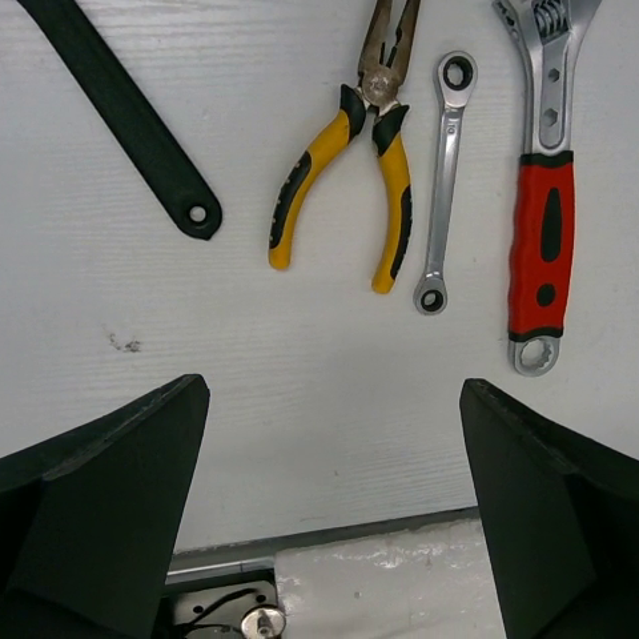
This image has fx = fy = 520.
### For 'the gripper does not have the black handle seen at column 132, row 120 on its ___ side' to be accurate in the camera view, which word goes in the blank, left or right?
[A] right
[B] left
[A]

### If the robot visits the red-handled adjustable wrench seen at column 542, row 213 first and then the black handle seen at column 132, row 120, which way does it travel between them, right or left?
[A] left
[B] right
[A]

